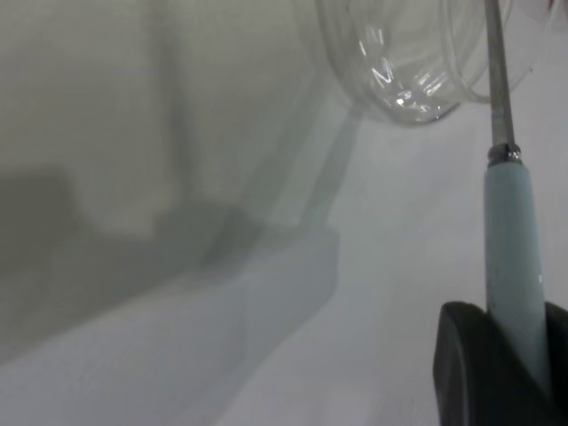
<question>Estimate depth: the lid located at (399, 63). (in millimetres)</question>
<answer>157 mm</answer>
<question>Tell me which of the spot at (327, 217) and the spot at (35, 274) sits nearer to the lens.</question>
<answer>the spot at (35, 274)</answer>
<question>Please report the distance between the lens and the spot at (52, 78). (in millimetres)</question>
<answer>87 mm</answer>
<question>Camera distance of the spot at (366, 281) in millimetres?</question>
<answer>182 mm</answer>
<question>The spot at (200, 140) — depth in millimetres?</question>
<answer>112 mm</answer>
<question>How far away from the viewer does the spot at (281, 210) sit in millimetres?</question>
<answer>138 mm</answer>
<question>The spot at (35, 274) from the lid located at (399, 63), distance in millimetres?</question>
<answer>112 mm</answer>
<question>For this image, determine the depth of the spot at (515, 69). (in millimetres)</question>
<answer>217 mm</answer>
